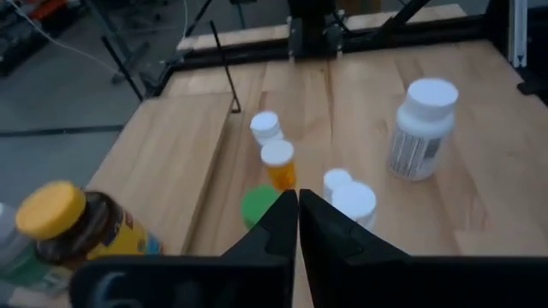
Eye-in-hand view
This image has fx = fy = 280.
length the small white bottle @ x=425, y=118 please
13.7 cm

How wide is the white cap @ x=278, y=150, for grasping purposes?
4.6 cm

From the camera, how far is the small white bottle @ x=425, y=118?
31.2 cm

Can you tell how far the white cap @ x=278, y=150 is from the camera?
37.8 cm

